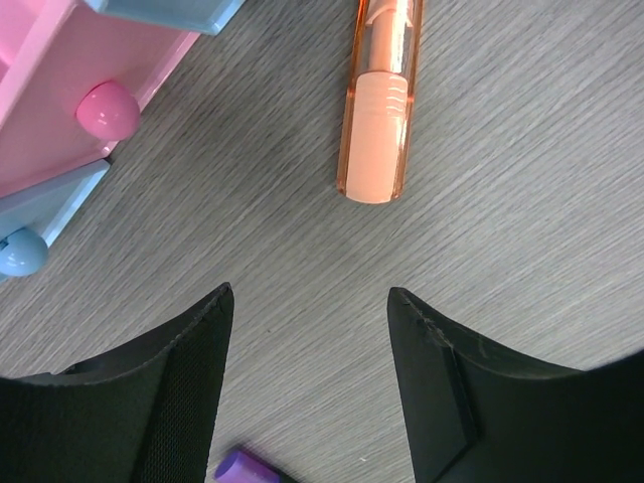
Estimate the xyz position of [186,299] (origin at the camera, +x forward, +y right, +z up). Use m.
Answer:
(0.203, -0.070, -0.029)

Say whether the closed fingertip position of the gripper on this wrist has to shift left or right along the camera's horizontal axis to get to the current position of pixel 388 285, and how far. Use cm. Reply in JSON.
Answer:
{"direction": "right", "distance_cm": 3.5}

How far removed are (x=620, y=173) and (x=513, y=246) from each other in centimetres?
4.9

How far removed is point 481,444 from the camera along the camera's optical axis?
69mm

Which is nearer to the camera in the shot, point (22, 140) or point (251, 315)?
point (22, 140)

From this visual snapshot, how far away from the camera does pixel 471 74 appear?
0.149 meters

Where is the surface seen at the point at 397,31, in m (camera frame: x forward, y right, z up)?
(0.135, 0.026, 0.073)

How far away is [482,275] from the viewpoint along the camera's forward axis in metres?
0.182

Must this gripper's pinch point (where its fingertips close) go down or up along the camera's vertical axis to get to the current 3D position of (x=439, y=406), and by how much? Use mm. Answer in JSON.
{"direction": "down", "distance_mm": 19}

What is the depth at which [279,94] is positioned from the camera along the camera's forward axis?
15.8 cm

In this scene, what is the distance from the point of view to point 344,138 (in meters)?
0.154

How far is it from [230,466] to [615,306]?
22.4cm

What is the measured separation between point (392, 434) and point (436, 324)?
15.4cm

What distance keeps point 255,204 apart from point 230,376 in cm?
10.5

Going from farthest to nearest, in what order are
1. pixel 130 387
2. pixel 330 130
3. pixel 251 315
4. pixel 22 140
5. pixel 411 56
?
pixel 251 315
pixel 330 130
pixel 411 56
pixel 22 140
pixel 130 387

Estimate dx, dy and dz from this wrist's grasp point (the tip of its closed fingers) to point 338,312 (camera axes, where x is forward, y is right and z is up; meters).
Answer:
(0.048, 0.011, -0.016)

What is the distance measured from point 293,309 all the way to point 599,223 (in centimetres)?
14.3

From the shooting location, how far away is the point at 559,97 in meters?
0.149

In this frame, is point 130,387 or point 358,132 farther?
point 358,132

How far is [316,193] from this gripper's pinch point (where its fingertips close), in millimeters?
47

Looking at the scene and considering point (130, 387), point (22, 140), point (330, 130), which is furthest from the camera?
point (330, 130)

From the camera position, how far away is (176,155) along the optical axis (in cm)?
17.3

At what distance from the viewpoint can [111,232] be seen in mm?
191

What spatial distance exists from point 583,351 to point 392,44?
171mm

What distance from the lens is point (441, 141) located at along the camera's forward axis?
16.0cm

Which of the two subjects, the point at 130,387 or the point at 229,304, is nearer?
the point at 130,387

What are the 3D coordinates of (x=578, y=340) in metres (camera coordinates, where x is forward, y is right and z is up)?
(0.192, 0.125, -0.048)
